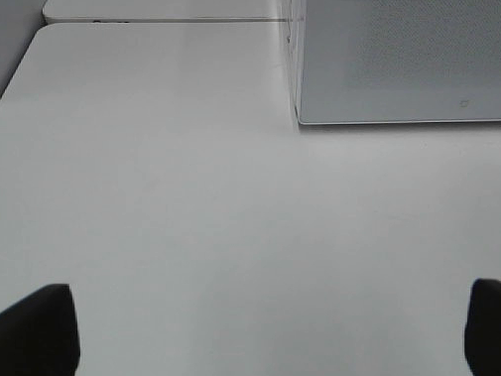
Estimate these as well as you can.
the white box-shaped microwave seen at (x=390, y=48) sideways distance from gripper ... right by 111 millimeters
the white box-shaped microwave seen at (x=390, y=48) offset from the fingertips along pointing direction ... 364 millimeters
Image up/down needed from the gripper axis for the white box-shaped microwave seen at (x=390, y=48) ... up
